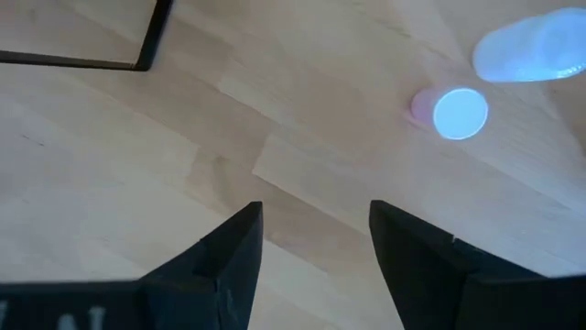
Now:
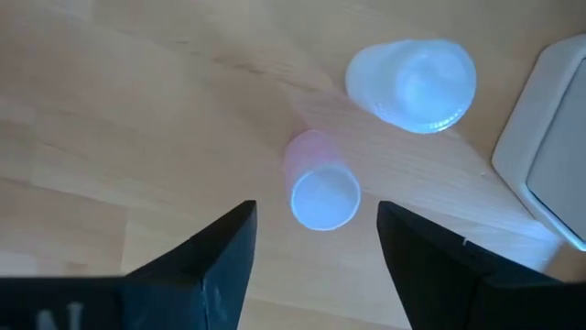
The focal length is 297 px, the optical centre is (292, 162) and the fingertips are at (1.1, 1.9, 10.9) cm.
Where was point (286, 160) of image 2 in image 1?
[414, 102]
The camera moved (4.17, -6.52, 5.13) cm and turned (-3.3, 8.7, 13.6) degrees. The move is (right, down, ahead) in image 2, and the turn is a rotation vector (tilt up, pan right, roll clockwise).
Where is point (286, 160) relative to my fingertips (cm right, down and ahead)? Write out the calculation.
Same point in image 1: (414, 102)
Lens distortion: small
With the camera's turn undone = (414, 102) rotated by (3.3, -8.7, -13.6) degrees = (347, 66)
Shift in y = 66 - 160 = -94 px
Pixels from centre = 66 - 162 = -96 px
Depth = (focal length * move down - pixels from centre * move ahead) / shift = (297 * (-6.52) - (-96) * 5.13) / (-94) = (-1936.44 - (-492.48)) / (-94) = -1443.96 / (-94) = 15.4 cm
Right of the camera = (x - centre x) * depth / focal length = (286 - 292) * 15.4 / 297 = -0.3 cm
Down from the camera = (y - centre y) * depth / focal length = (160 - 162) * 15.4 / 297 = -0.1 cm
Offset = (right, down, depth) - fingertips = (-0.3, -0.1, 15.4) - (1.1, 1.9, 10.9) = (-1.4, -2.0, 4.5) cm
Between the fingers? no
